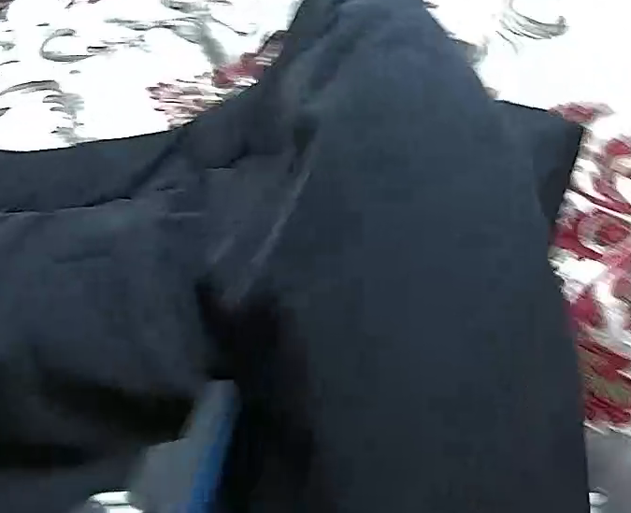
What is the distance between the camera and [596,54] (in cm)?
26.0

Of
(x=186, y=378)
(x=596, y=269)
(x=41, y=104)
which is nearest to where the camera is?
(x=186, y=378)

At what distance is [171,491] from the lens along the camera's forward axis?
0.268ft

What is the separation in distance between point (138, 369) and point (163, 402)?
12mm

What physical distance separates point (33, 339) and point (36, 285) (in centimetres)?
2.3

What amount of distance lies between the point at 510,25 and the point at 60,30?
469 mm

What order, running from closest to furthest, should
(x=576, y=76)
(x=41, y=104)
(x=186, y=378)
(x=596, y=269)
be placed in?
1. (x=186, y=378)
2. (x=596, y=269)
3. (x=576, y=76)
4. (x=41, y=104)

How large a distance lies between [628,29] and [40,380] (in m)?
0.32

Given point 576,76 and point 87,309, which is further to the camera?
point 576,76

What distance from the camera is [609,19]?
0.905 feet

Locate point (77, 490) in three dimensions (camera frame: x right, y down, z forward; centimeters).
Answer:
(-6.7, 6.5, 14.2)

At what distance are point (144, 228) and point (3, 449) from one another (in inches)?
3.48

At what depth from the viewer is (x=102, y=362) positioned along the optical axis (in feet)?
0.52

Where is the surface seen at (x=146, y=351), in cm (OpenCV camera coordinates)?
(-4.9, 2.8, 16.0)

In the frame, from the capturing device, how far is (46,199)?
0.25 meters

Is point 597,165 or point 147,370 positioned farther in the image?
point 597,165

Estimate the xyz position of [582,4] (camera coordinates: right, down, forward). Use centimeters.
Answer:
(15.5, -14.9, 28.8)

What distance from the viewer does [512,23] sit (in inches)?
11.52

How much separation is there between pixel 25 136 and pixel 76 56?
4.48 inches

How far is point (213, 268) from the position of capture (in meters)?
0.17

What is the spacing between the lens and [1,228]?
20.7 cm

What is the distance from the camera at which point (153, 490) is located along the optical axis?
0.08 meters
